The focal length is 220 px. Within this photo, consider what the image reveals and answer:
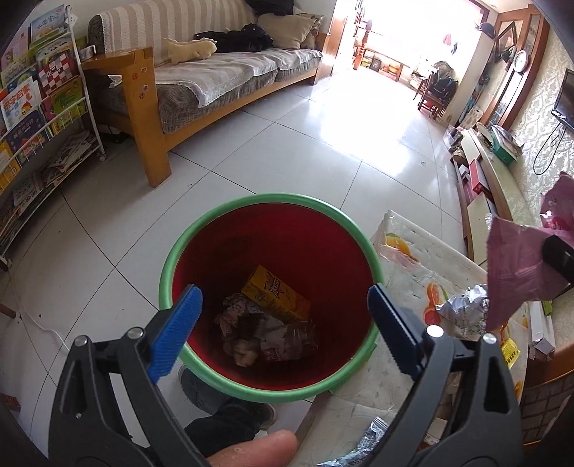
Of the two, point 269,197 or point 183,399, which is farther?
point 183,399

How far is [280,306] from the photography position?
14.71 inches

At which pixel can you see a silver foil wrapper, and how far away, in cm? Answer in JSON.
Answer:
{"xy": [462, 308], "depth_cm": 22.2}

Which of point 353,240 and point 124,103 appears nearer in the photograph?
point 353,240

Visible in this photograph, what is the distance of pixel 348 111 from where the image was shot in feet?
5.421

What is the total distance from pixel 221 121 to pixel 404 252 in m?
1.283

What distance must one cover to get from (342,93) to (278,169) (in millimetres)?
1554

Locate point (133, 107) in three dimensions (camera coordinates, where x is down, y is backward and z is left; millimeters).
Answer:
(-399, -536, 514)

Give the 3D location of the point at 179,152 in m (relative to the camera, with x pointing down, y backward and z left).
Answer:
(-0.380, -1.003, 0.546)

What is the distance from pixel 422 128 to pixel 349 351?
8.365 ft

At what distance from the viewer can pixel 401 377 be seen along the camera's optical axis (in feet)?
0.650

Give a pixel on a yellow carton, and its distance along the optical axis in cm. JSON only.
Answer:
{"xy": [276, 294], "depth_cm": 37.8}

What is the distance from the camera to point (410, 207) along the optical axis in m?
1.073

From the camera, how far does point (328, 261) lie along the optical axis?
31.7 centimetres

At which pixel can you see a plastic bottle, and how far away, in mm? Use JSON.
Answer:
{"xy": [294, 341], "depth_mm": 309}

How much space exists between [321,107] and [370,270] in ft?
5.538

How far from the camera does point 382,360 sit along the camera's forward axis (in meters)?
0.211

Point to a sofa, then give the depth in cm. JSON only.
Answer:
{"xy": [215, 79], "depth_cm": 77.6}

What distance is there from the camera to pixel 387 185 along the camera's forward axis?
1139 millimetres

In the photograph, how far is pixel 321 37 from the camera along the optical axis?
1.484 m

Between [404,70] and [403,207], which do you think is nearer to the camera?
[403,207]
